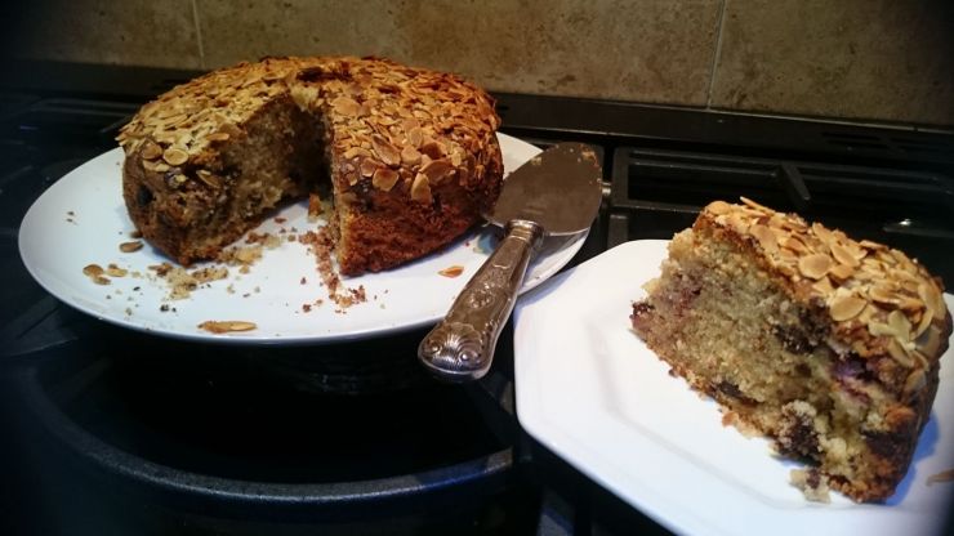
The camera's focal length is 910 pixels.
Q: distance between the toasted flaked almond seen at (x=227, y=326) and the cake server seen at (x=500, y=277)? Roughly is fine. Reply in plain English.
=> ~13 cm
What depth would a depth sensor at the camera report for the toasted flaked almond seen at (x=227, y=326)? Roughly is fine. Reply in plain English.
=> That's 41 cm.
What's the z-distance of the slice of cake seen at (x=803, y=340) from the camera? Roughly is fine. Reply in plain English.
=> Around 37 cm.
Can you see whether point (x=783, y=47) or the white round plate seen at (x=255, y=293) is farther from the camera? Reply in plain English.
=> I think point (x=783, y=47).
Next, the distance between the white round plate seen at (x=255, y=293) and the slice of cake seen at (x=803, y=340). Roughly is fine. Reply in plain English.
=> The distance is about 25 cm.
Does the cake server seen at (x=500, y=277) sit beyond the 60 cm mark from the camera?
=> No
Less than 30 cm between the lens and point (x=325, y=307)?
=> No
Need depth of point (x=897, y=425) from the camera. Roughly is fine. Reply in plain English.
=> It's about 35 cm away.
